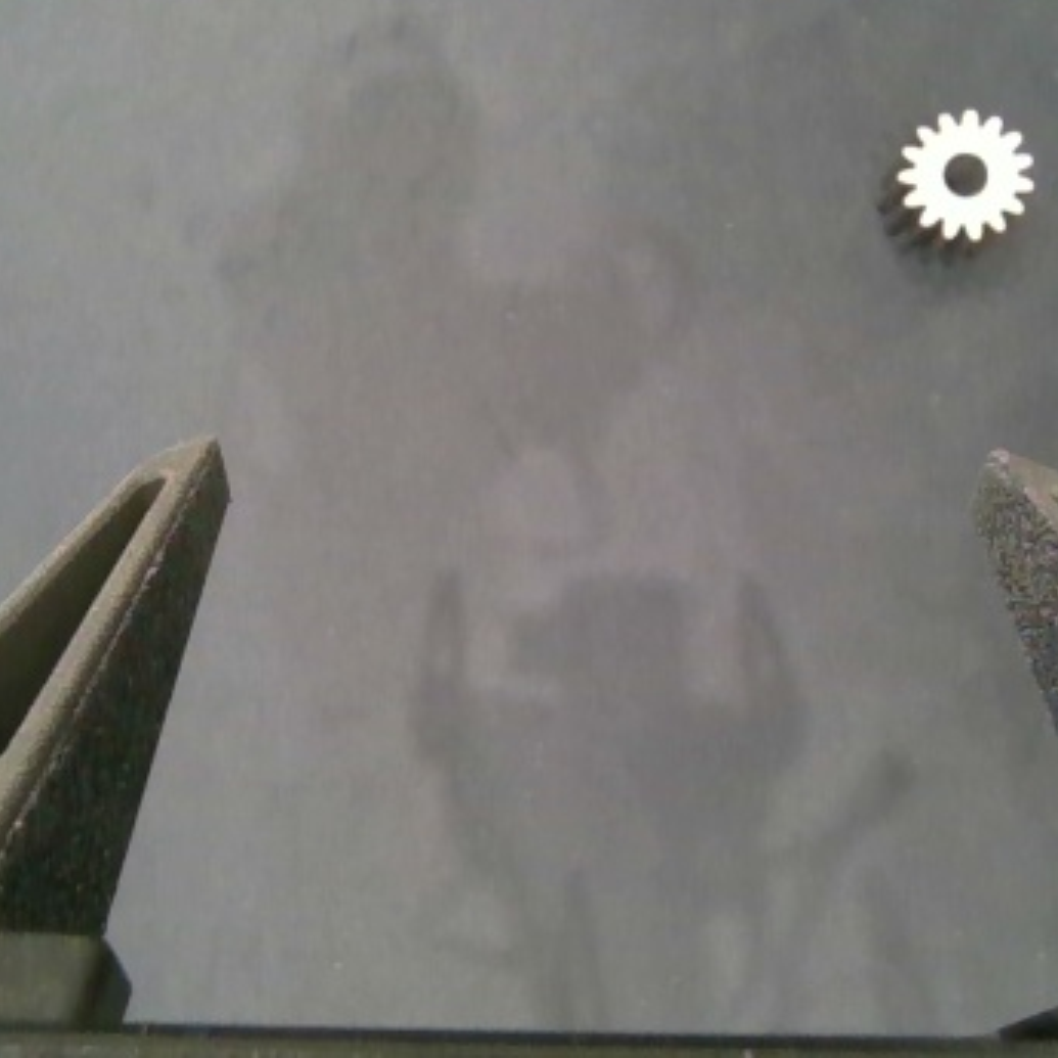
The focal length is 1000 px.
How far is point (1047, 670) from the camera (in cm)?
10.9
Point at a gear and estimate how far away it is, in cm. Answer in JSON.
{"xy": [964, 182], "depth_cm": 33.1}
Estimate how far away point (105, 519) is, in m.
0.10
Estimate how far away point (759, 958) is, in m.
0.34
